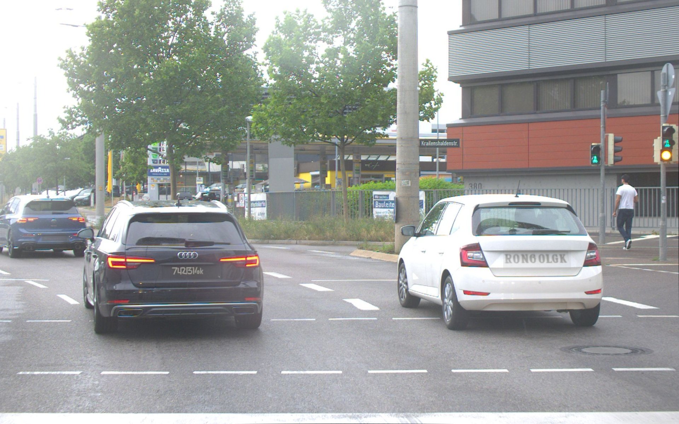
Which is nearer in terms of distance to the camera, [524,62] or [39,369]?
[39,369]

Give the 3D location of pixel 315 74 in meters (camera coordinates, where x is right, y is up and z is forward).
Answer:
(-0.63, 3.97, 36.27)

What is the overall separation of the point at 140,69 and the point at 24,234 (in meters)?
16.3

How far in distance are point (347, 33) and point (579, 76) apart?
13808mm

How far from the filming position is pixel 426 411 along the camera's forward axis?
8412 mm

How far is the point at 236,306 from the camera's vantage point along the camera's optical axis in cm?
1200

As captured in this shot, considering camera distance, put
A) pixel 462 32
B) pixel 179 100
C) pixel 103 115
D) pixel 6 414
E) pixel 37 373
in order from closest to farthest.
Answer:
pixel 6 414 → pixel 37 373 → pixel 179 100 → pixel 103 115 → pixel 462 32

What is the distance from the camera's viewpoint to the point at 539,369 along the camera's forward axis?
34.2ft

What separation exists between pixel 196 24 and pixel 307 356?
117ft

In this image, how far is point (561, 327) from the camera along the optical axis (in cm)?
1319

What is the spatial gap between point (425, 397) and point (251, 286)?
11.1 feet

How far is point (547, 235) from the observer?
12.4 metres

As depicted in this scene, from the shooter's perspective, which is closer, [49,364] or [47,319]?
[49,364]

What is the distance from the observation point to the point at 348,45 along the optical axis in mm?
38039

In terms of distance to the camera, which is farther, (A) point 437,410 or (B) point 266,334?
(B) point 266,334

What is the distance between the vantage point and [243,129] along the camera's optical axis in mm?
45515

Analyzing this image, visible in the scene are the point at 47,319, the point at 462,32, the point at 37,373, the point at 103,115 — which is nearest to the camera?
the point at 37,373

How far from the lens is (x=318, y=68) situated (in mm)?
36383

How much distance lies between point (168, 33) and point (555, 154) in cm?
1626

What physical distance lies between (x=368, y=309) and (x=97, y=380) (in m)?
6.04

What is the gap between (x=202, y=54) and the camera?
42.3 metres

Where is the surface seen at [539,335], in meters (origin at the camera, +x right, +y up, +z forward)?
(2.10, -1.32, 12.58)

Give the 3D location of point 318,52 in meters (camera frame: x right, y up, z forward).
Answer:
(-0.60, 4.84, 37.90)
